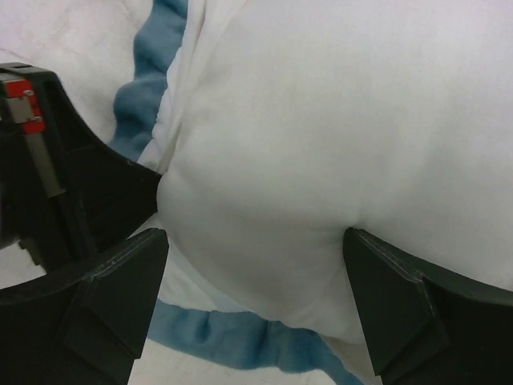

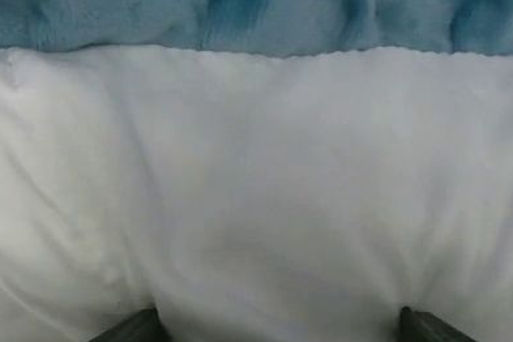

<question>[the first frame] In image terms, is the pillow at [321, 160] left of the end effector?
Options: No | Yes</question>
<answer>No</answer>
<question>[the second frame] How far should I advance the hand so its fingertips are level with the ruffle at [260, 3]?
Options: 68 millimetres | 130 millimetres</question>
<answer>68 millimetres</answer>
